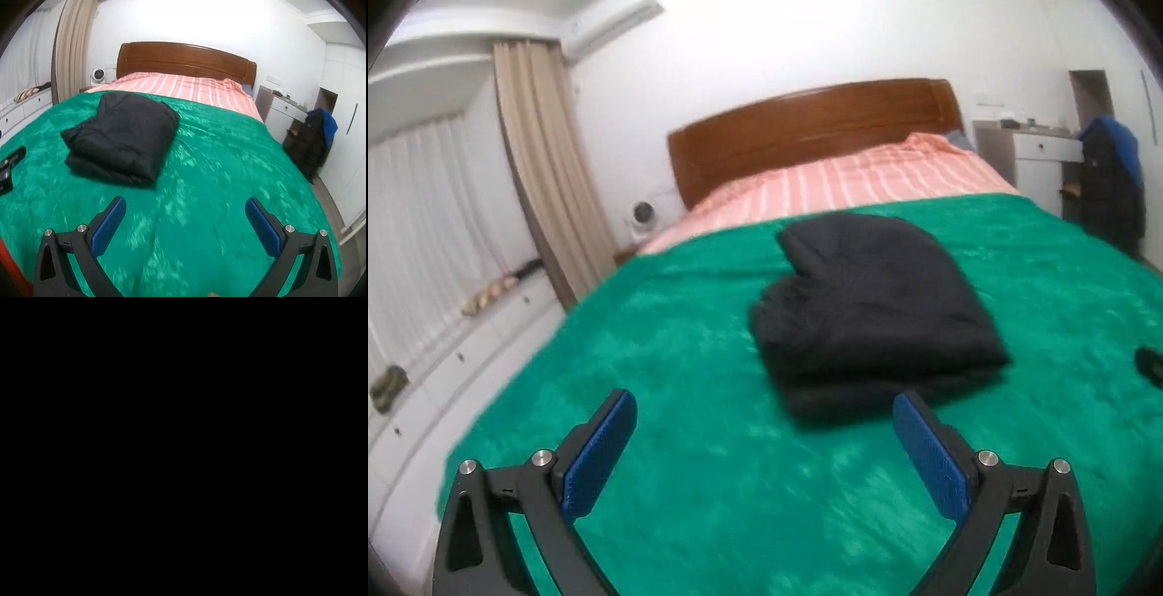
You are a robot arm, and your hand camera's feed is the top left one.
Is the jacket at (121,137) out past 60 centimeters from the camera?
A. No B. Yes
A
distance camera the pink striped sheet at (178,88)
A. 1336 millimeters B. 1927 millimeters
A
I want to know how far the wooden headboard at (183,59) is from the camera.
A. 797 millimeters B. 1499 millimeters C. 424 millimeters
B
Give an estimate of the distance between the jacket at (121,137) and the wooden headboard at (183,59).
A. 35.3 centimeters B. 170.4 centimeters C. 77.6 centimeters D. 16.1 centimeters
B
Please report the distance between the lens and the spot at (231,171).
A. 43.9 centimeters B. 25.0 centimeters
A
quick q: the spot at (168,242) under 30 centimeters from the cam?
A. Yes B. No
A
